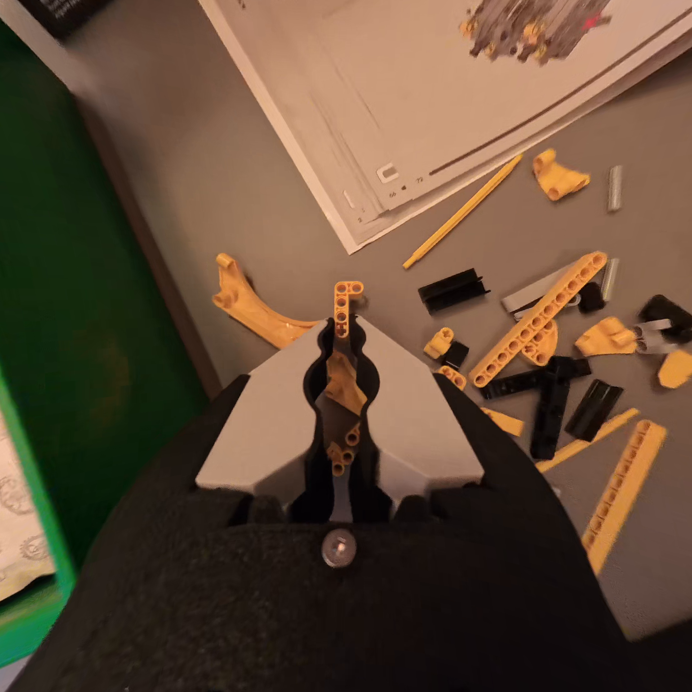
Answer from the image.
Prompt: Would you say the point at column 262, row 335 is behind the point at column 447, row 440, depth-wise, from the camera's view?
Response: yes

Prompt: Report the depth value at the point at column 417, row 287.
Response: 164 mm

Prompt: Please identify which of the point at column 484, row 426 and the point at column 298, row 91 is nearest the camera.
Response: the point at column 484, row 426

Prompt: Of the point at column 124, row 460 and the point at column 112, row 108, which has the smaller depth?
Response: the point at column 124, row 460

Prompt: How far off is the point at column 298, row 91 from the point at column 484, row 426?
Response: 205 mm

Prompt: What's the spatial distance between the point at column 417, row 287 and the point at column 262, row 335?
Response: 91 mm

